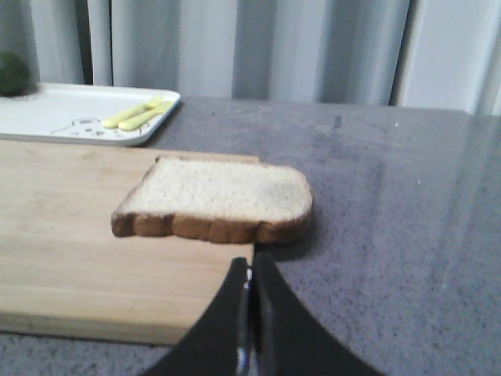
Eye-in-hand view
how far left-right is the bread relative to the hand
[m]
Measured left/right from the fingertips, the bread sits 0.011 m to the left.
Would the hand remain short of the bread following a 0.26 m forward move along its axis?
no
